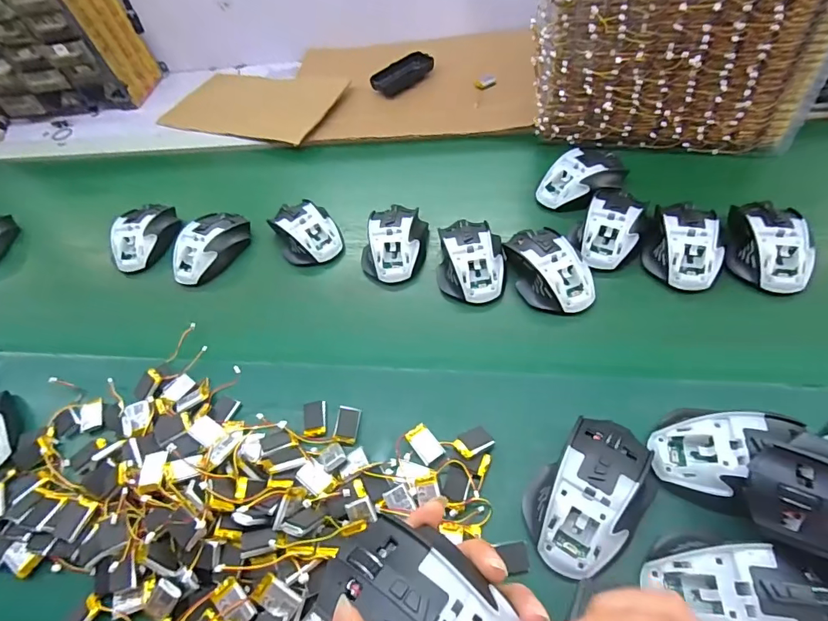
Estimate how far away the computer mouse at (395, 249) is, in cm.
53.5
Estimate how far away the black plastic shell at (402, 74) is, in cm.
76.7
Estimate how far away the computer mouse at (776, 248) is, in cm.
46.0
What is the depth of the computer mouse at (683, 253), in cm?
47.1
